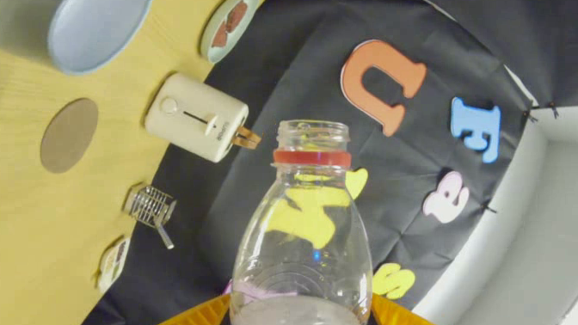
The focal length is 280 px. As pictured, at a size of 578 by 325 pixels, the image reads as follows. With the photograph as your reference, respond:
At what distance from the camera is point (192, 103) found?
1.548 feet

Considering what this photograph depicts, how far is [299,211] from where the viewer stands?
98 mm

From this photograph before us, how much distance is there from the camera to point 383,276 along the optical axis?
1.102m

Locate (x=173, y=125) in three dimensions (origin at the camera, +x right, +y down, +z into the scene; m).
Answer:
(-0.205, -0.077, 0.470)

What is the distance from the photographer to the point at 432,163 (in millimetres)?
1040

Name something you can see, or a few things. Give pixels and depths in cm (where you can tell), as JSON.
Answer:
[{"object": "round coaster", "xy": [69, 134], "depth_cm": 26.1}, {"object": "bottle", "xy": [299, 276], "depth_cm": 9.0}, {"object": "small plate", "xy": [227, 25]}, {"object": "little wire rack", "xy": [151, 205]}, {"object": "cream toaster", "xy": [195, 118], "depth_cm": 50.3}, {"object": "cup", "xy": [83, 18]}]

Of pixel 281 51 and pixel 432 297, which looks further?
pixel 432 297

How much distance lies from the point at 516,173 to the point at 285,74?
138.4 centimetres

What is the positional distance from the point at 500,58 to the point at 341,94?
0.815 metres

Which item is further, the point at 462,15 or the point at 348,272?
the point at 462,15

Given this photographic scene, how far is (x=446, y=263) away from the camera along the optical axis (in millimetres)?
1183

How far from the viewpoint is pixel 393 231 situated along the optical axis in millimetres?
1060

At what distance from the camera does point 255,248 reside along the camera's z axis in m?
0.099

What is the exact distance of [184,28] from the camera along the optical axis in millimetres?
404

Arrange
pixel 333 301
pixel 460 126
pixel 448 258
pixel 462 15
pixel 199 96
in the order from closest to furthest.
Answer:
pixel 333 301, pixel 199 96, pixel 462 15, pixel 460 126, pixel 448 258

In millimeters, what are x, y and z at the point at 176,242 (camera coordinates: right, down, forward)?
(-378, 298, 856)

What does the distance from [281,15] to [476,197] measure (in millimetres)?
1226

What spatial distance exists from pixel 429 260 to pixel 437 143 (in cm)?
64.4
